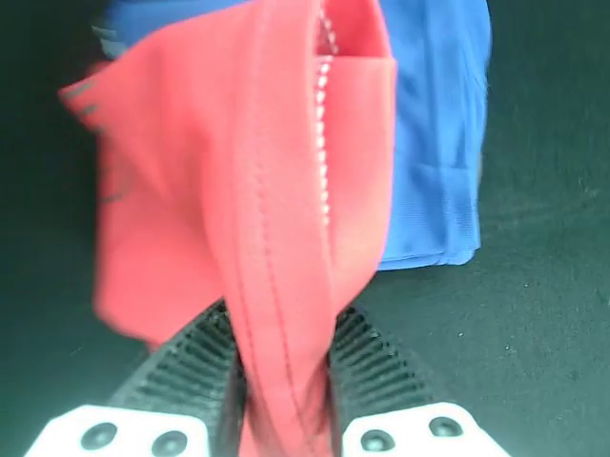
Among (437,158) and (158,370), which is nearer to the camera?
(158,370)

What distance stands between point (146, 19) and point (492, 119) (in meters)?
0.200

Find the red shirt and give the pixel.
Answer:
[239, 190]

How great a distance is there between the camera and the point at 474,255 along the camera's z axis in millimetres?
265

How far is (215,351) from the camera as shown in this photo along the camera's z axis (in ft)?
0.322

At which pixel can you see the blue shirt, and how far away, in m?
(434, 125), 0.215 m

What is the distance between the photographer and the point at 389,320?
26.5 cm

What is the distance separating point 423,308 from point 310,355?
0.183m

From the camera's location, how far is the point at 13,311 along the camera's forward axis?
0.249 meters

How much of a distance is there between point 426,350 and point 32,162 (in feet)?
0.850

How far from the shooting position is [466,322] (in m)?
0.268

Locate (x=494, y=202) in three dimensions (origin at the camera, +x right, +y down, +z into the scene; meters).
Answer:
(0.108, -0.016, 0.266)

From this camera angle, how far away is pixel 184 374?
91 mm

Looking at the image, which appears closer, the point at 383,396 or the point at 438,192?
the point at 383,396

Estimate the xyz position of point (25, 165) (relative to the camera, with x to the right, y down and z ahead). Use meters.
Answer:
(-0.169, -0.037, 0.248)

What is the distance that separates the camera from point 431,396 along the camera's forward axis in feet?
0.281

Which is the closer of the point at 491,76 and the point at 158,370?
the point at 158,370

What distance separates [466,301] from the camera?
0.267 metres
